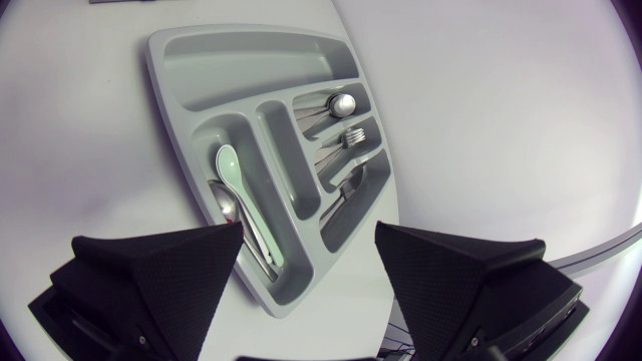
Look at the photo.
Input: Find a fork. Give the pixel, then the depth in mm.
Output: (351, 135), 404 millimetres
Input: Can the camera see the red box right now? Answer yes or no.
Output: no
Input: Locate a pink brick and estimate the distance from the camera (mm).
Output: There isn't a pink brick in this view.
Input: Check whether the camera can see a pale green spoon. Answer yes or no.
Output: yes
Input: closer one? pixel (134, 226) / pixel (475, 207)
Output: pixel (134, 226)
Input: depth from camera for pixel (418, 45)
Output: approximately 501 millimetres
